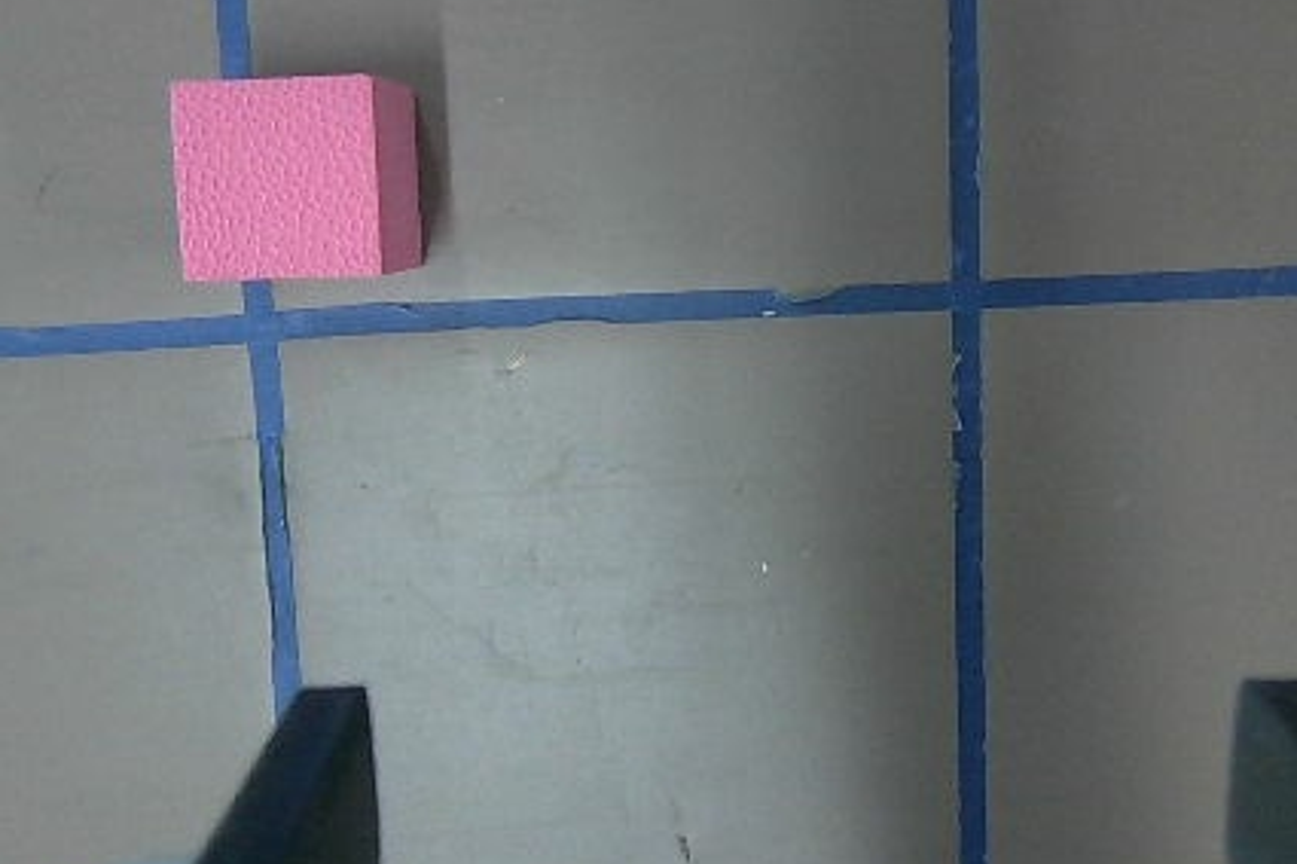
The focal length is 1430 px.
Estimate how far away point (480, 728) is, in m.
0.50
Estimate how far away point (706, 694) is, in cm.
49.8
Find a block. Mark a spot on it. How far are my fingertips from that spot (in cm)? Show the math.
Where the fingertips would meet: at (802, 708), depth ≈ 15.9 cm
Block: at (291, 166), depth ≈ 41.7 cm
Forward = object depth - fingertip depth = 41.7 - 15.9 = 25.8 cm
Right of the fingertips ≈ -13.1 cm
Down from the fingertips ≈ -9.6 cm
Distance = √(forward² + right² + down²) = √(25.8² + (-13.1)² + (-9.6)²) = 30.5 cm
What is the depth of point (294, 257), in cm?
42.0
